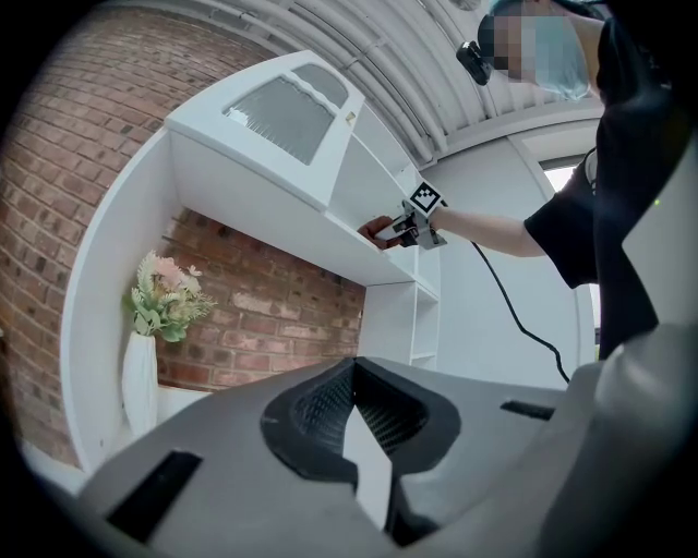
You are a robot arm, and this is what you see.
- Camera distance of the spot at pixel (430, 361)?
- It's roughly 0.653 metres from the lens.
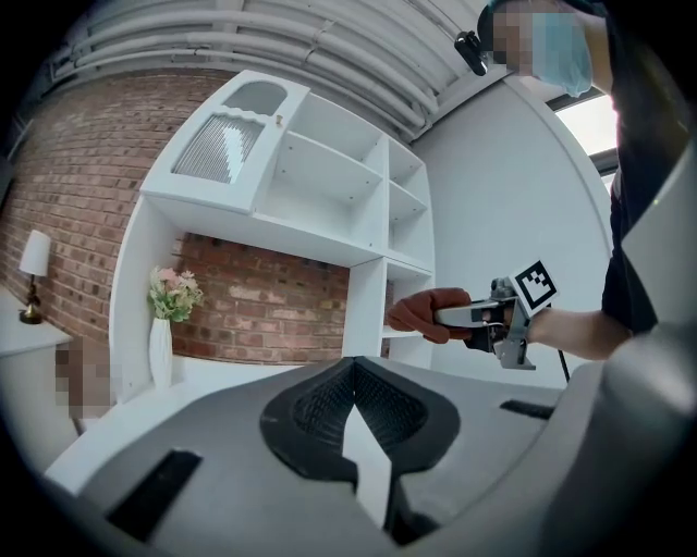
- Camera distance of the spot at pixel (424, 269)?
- It's roughly 0.629 metres from the lens.
